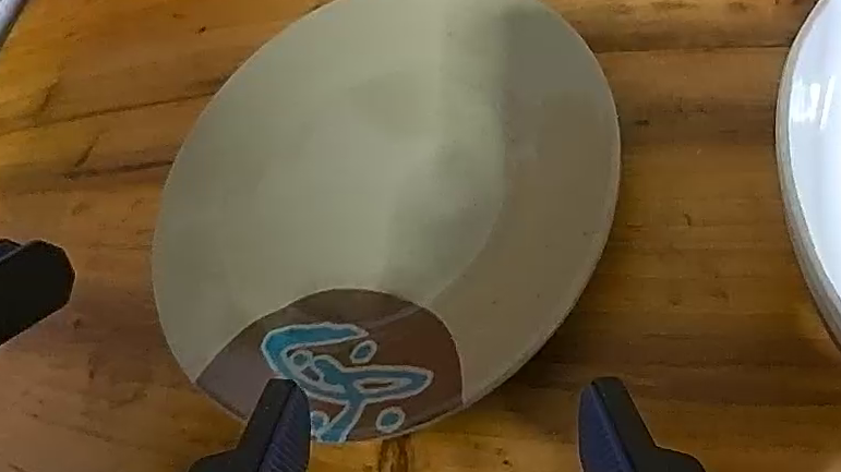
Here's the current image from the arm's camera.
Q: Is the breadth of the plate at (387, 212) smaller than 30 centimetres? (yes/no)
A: yes
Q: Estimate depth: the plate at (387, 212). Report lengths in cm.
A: The plate at (387, 212) sits about 19.3 centimetres away.
